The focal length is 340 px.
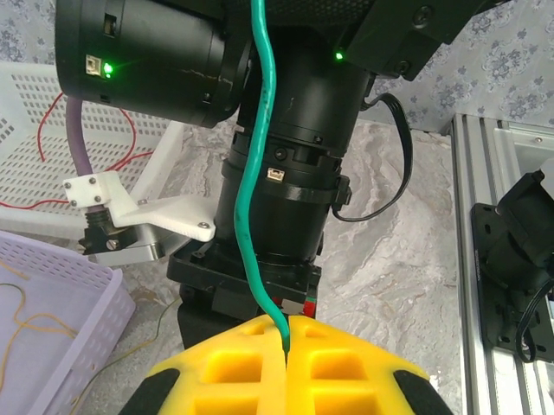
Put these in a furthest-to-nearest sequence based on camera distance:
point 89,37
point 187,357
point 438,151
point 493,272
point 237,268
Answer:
point 438,151, point 493,272, point 237,268, point 89,37, point 187,357

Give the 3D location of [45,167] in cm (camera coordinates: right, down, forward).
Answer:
(-35.9, -6.2, 51.1)

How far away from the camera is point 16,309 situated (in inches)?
14.83

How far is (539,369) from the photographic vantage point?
346 mm

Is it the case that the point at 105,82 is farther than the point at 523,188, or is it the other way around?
the point at 523,188

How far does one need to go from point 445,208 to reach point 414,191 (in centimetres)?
4.8

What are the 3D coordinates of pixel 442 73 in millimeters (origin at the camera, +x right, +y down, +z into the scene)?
(269, -224, 561)

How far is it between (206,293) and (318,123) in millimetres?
96

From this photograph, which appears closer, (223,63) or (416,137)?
(223,63)

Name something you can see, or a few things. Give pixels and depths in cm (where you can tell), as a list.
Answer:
- thin yellowish cable (26,324)
- green cable (243,208)
- lavender basket (52,260): 35.3 cm
- red cable (51,201)

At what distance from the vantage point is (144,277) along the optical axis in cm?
40.6

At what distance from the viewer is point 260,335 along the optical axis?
0.08m

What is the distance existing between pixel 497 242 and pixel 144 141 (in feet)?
1.68

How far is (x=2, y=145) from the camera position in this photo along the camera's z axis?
0.53m

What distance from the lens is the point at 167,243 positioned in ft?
0.61

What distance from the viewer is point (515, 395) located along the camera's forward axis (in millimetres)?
330

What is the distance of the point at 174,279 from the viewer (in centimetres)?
14.5

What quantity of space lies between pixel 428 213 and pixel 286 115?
38.5 centimetres
